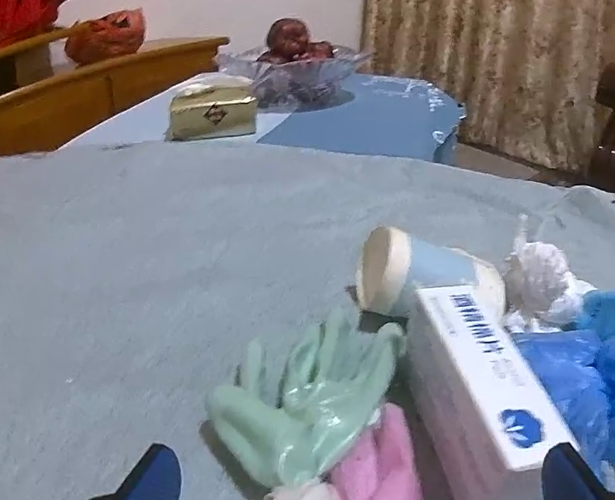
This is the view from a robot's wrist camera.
farther target (point <285, 123>, the gloves near <307, 404>): point <285, 123>
point <105, 19> camera depth (centimeters): 118.9
sensor-to-point <395, 419> distance (centimeters): 18.1
